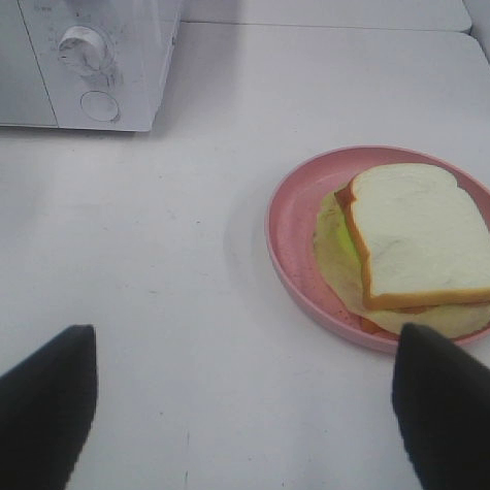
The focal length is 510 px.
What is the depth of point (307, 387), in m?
0.365
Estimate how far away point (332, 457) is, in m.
0.335
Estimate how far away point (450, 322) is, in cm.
37.6
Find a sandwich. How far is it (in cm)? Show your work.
Location: (406, 252)
Edges: (360, 174), (454, 336)
Span in pixels = √((454 - 360)² + (336 - 174)²) = 187 px
True span ≈ 14.7 cm
Depth = focal length · true span / span in pixels = 510 · 14.7 / 187 = 40.1 cm
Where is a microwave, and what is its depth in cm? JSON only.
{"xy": [72, 64], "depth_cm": 43.7}
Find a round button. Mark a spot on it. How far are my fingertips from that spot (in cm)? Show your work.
Where the fingertips would meet: at (248, 361), depth ≈ 12.0 cm
Round button: at (99, 105), depth ≈ 49.0 cm
Ahead = object depth - fingertip depth = 49.0 - 12.0 = 37.0 cm
Right of the fingertips ≈ -14.0 cm
Down from the fingertips ≈ -14.7 cm
Distance = √(ahead² + right² + down²) = √(37.0² + (-14.0)² + (-14.7)²) = 42.2 cm
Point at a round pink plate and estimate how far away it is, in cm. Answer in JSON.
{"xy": [294, 205], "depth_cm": 46.2}
